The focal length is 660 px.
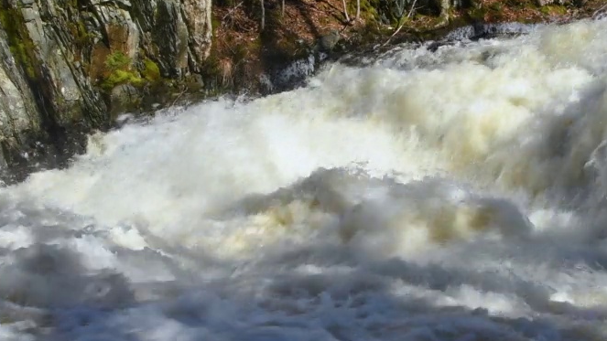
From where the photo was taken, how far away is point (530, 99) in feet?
27.8

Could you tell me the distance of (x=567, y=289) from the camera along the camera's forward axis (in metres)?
5.02

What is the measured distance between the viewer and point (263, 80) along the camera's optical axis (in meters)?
12.9

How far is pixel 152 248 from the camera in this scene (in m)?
7.05

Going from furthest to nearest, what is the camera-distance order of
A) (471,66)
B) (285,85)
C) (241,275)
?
(285,85)
(471,66)
(241,275)

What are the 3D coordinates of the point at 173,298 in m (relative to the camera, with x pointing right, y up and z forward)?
(-1.01, -1.02, 5.38)

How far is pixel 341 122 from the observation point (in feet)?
34.2

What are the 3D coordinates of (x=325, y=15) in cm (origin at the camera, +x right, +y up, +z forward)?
(51, 329, 1435)

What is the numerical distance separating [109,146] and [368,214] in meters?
5.83

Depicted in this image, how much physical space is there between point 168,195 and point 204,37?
443 centimetres

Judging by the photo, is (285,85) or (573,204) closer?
(573,204)

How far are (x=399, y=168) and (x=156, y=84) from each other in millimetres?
5231

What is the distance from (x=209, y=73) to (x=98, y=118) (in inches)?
86.9

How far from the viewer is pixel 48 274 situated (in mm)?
5802

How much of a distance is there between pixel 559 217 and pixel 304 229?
9.00 ft

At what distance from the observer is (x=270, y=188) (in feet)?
28.6

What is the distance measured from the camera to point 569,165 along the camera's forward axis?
7148 mm

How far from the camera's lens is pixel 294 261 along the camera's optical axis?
6.32 metres

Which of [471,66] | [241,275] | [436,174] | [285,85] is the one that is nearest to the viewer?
[241,275]

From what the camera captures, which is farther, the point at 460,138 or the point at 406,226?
the point at 460,138

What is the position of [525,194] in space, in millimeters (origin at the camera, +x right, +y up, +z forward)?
(2573, -272, 7390)

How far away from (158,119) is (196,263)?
18.6ft

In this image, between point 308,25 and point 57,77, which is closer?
point 57,77
